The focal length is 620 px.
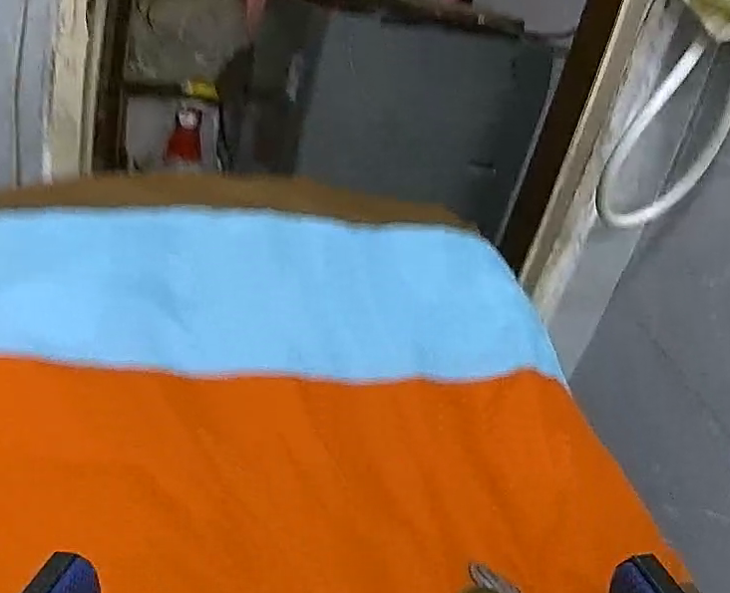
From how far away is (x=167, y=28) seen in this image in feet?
5.616

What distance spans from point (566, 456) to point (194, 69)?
1804mm

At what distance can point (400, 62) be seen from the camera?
1054mm

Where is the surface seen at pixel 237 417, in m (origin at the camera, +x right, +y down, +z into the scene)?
(-0.061, 0.057, 0.284)

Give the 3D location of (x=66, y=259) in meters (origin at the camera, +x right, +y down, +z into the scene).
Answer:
(-0.178, -0.027, 0.338)

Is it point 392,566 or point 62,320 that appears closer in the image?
point 392,566

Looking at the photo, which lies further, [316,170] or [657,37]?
[316,170]

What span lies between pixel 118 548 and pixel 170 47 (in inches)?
72.63

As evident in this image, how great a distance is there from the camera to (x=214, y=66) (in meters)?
1.803

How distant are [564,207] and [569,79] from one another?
8.04 inches

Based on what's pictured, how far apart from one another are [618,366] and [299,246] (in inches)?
27.79

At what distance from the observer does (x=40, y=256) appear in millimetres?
334

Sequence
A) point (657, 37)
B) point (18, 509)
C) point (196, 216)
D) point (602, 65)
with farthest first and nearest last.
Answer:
point (602, 65) → point (657, 37) → point (196, 216) → point (18, 509)

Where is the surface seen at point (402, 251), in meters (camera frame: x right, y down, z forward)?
(0.026, -0.032, 0.437)

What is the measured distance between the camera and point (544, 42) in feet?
3.780

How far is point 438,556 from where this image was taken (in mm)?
244

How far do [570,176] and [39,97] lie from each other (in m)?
0.729

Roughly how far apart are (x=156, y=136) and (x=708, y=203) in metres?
1.655

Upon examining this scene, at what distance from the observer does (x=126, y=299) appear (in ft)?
1.076

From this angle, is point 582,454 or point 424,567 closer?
point 424,567

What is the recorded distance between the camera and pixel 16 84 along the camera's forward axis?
1.921 ft

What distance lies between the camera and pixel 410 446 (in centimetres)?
29.7

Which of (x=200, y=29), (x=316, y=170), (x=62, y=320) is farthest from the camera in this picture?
(x=200, y=29)
